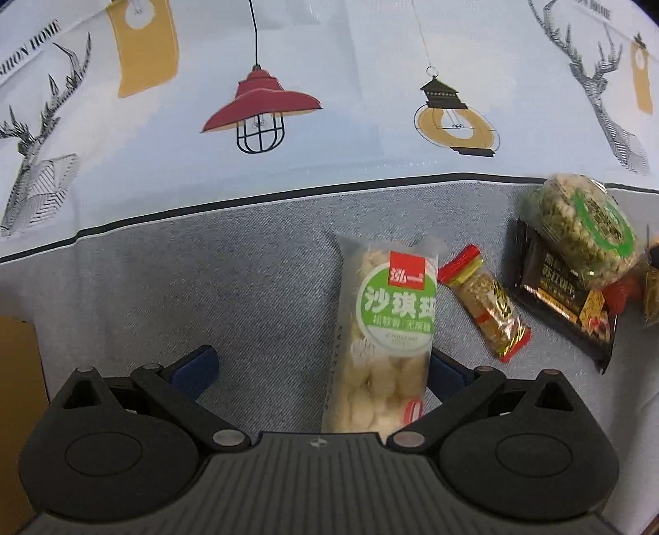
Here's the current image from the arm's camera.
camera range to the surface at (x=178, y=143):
16.7 centimeters
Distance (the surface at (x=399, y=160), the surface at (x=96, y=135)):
22.3 centimeters
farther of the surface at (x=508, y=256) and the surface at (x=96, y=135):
The surface at (x=96, y=135)
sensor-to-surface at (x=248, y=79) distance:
17.4 centimeters
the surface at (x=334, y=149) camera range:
16.3 centimeters
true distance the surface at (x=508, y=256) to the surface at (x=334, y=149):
11.5 centimeters
